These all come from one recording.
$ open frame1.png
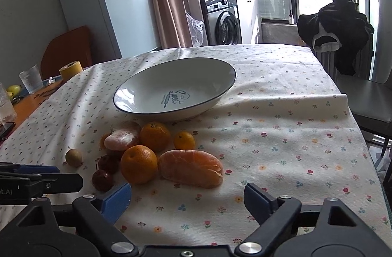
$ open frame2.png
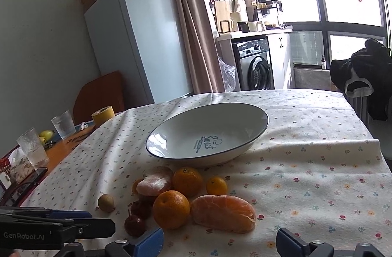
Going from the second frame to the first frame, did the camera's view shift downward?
yes
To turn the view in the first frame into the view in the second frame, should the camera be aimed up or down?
up
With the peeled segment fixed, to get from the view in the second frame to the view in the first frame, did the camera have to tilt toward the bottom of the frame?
yes
